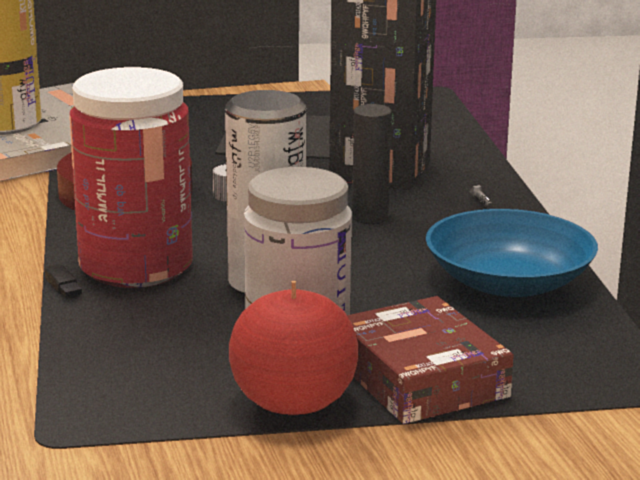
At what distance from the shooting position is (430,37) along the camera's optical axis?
1173 millimetres

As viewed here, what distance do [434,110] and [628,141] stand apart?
2.269m

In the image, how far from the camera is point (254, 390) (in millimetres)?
817

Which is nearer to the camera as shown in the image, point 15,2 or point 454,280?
point 454,280

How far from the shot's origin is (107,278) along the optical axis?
0.992 meters

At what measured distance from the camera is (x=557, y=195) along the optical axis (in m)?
3.199

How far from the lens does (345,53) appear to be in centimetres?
114.2

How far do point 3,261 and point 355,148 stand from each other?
0.891 feet

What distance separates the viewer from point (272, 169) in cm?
94.1

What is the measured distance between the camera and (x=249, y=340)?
81.3 cm

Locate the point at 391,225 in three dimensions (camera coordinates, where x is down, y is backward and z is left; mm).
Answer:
(-11, -1103, -54)

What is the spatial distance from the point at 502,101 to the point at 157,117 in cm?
140.4

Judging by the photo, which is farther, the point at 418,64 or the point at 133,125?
the point at 418,64

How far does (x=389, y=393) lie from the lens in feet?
2.756

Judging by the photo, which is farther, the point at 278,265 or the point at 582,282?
the point at 582,282

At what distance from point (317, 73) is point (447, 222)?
9.957 feet

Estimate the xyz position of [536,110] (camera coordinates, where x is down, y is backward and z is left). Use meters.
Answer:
(-0.335, -3.749, -0.560)
